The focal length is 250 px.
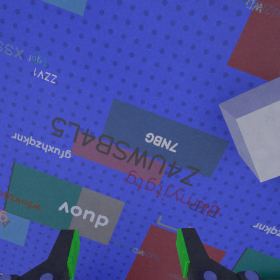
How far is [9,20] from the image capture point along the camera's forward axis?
0.184 metres

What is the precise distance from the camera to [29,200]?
0.234m

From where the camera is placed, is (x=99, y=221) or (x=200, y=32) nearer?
(x=200, y=32)

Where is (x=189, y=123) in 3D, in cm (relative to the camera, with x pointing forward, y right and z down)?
(20.0, 3.9, -1.3)

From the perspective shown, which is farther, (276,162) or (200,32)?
(200,32)

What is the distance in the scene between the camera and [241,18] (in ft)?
0.571

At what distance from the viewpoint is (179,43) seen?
0.182 m

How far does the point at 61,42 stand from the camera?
0.611 feet

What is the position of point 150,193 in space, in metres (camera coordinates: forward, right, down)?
(0.223, 0.009, 0.047)

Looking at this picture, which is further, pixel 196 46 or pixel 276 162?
pixel 196 46

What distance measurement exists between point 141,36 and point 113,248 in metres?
0.192

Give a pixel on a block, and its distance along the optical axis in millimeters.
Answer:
(274, 126), 151 millimeters

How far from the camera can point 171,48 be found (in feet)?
0.600

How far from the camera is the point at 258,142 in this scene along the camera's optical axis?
0.154 meters

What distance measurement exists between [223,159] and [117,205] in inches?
3.93

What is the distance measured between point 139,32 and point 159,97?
48 millimetres

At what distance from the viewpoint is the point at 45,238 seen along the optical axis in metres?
0.247

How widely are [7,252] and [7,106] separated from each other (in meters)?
0.156
